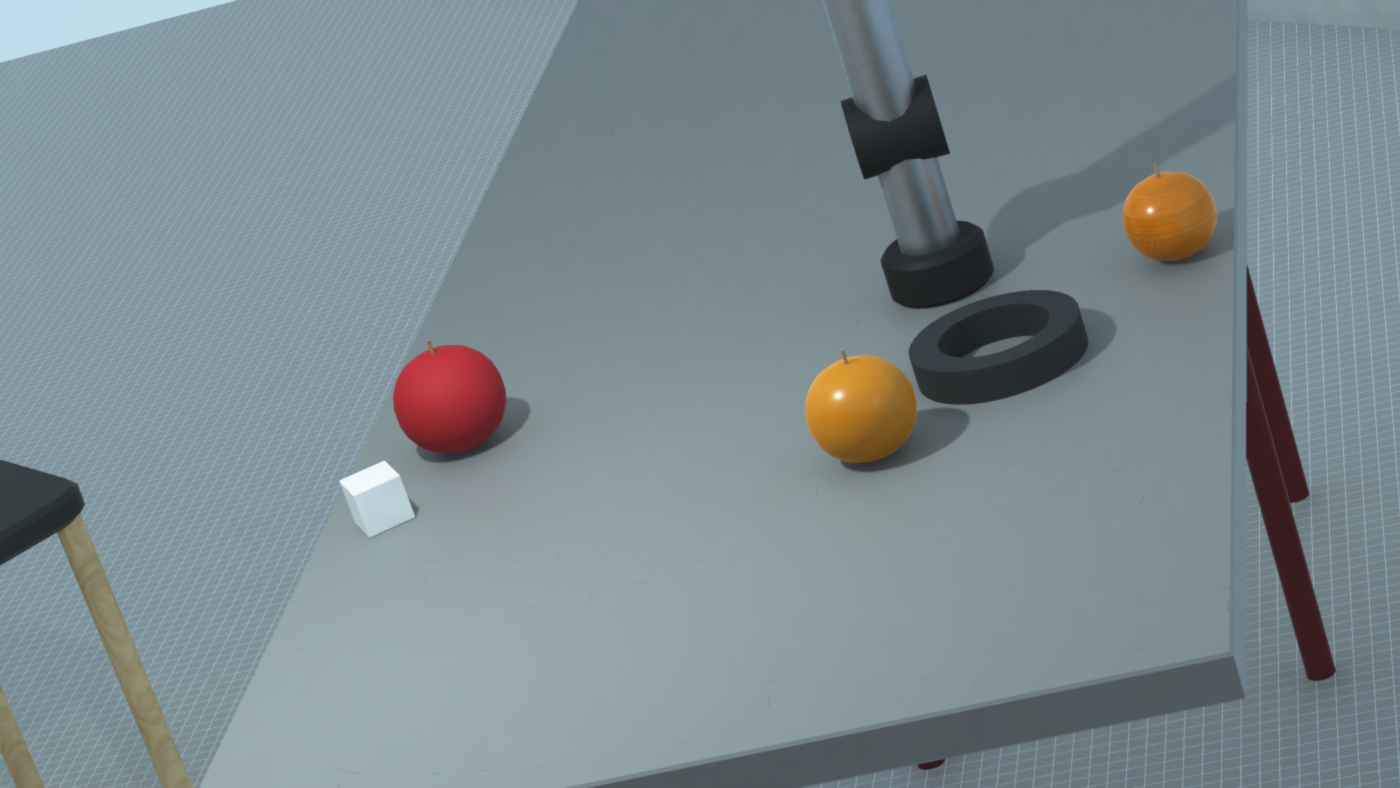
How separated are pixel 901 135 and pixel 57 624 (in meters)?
2.275

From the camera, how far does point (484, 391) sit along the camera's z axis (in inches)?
102.36

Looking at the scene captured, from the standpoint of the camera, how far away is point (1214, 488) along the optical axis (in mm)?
2226

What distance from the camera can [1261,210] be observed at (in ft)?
15.154

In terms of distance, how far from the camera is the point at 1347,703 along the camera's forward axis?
11.451 ft

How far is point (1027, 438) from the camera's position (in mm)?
2368

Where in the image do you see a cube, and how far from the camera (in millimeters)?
(377, 499), 2538 millimeters

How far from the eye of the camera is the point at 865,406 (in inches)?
93.30

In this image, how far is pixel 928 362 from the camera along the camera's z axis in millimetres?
2462

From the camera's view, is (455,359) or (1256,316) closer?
(455,359)

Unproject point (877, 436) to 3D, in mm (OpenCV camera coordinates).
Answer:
(111, 27, 2376)

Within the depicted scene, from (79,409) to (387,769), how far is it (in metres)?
3.128

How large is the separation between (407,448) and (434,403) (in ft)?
0.291

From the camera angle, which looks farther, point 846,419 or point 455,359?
point 455,359

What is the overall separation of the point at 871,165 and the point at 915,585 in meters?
0.436

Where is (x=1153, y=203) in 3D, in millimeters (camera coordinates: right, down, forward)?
(302, -127, 2522)

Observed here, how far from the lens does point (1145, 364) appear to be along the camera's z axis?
95.08 inches
